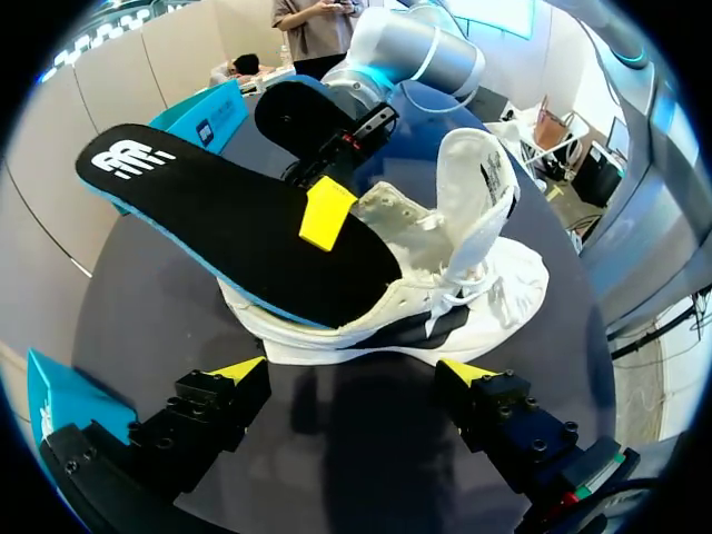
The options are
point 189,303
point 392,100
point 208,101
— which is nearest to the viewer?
point 189,303

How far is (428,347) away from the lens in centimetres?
17.0

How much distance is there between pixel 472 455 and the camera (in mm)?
144

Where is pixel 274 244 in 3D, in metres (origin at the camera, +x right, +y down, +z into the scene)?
(-0.041, -0.015, 0.116)

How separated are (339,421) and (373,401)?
3.4 centimetres

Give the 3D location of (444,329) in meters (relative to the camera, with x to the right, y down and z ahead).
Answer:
(0.066, 0.041, 0.159)

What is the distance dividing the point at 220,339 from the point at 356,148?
0.227 m

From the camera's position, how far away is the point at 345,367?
0.198 m

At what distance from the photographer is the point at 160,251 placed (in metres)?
0.288

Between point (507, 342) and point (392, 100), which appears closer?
point (507, 342)

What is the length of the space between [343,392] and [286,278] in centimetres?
12.7

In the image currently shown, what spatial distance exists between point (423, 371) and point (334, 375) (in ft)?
0.261

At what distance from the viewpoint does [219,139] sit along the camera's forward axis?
16.41 inches

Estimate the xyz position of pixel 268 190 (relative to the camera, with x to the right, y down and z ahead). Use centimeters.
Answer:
(-4.8, -4.6, 12.0)

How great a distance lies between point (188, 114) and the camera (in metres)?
0.287

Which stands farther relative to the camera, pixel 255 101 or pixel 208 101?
pixel 255 101

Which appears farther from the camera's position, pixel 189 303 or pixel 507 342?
pixel 189 303

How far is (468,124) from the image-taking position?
43.9cm

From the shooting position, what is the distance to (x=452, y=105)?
1.674 ft

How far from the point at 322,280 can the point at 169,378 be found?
0.237 metres

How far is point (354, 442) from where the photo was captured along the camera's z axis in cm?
16.3

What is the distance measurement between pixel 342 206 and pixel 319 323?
0.070 metres

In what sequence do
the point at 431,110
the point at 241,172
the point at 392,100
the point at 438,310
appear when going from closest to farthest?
1. the point at 241,172
2. the point at 438,310
3. the point at 431,110
4. the point at 392,100
